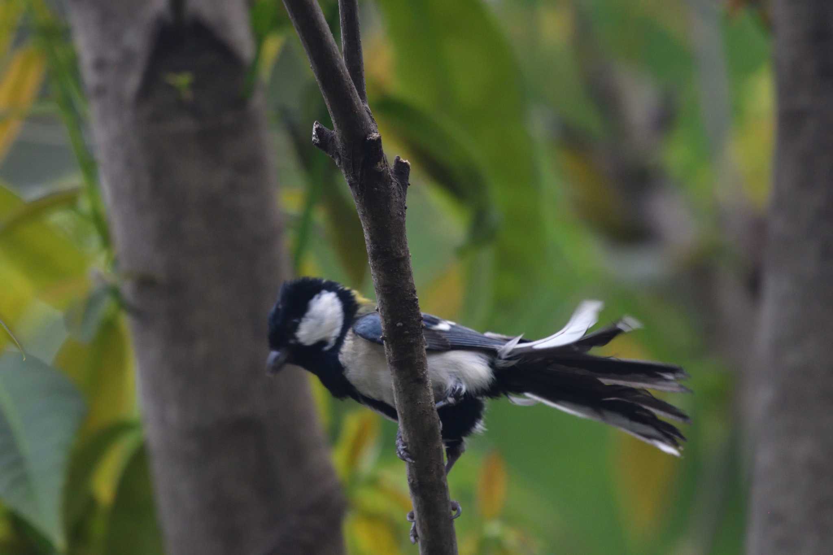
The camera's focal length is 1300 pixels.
[request] Taking depth into account, what's the distance between the bird at (473,367) and the spot at (121,23), in centimeters? Leave out the unit.
[reply] 17.0
[request] The bird at (473,367) nearer to the lens than the spot at (807,209)? True or false?
[reply] True.
[request] The spot at (10,265) — depth, in centimeters? Leave out the unit.
[reply] 54.3
[request] Kindly provide the distance between the spot at (235,449) and the spot at (807,209). Use centimeters. Leave out the unit.
[reply] 21.9
[request] distance from camera to the spot at (121,23), in centimeters? Leave out the unit.
[reply] 44.2
